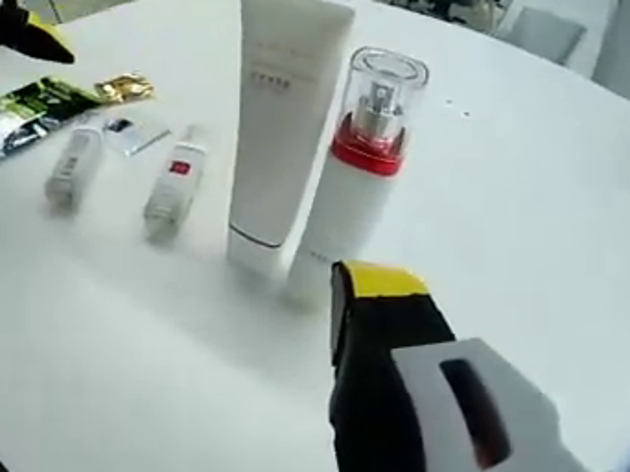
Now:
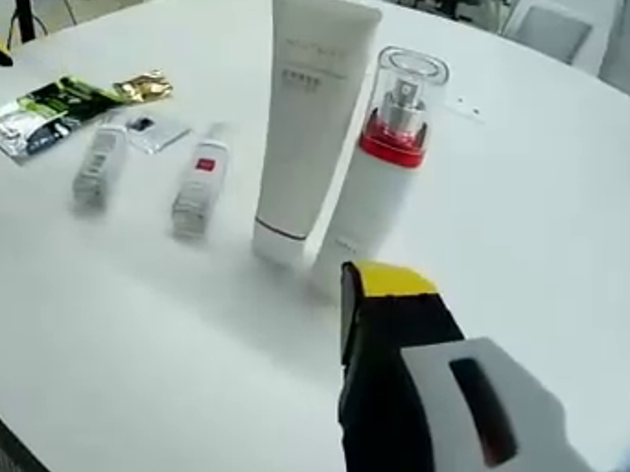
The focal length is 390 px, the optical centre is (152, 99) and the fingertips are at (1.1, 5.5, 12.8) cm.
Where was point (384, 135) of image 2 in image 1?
[357, 141]
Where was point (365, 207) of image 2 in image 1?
[339, 215]
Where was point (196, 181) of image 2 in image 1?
[168, 185]
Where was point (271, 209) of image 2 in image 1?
[244, 215]
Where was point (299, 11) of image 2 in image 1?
[268, 12]
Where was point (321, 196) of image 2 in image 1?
[295, 202]
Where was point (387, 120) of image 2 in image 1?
[362, 125]
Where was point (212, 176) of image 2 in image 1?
[187, 179]
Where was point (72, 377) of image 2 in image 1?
[41, 382]
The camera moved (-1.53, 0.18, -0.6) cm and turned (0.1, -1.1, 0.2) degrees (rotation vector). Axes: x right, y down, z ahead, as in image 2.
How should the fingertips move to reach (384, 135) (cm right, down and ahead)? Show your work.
Same point in image 1: (357, 141)
Lens distortion: too large to triangulate
Depth by eye ≈ 17.2 cm
Right of the camera ≈ 11.7 cm
Down from the camera ≈ 1.8 cm
From the fingertips = (right, down, depth) - fingertips = (11.7, 1.8, 17.2) - (1.1, 5.5, 12.8) = (10.6, -3.7, 4.4) cm
Between the fingers? no
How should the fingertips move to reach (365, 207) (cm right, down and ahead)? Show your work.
Same point in image 1: (339, 215)
Lens distortion: too large to triangulate
Depth by eye ≈ 18.6 cm
Right of the camera ≈ 11.7 cm
Down from the camera ≈ 5.9 cm
From the fingertips = (right, down, depth) - fingertips = (11.7, 5.9, 18.6) - (1.1, 5.5, 12.8) = (10.6, 0.4, 5.8) cm
Between the fingers? no
